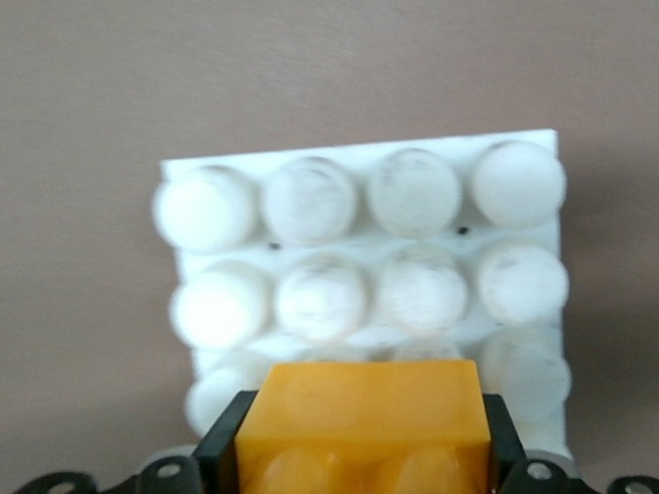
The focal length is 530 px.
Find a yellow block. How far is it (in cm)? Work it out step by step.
Location: (354, 450)
Edges: (236, 448), (489, 448)
Size in the image = 489 - 236 = 253 px
True size ≈ 6.0 cm
Depth = focal length · true size / size in the image = 530 · 6.0 / 253 = 12.6 cm
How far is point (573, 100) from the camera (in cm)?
17.2
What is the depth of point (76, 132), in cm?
17.1
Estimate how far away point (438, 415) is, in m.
0.130
